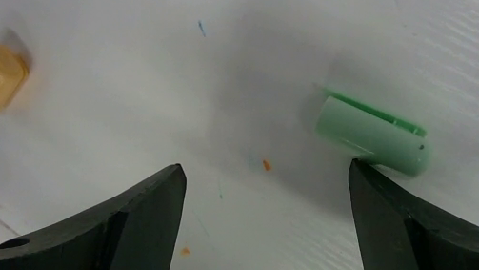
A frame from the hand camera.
Robot, is the pale green marker under 30 mm from your finger tips? (Y/N)
N.
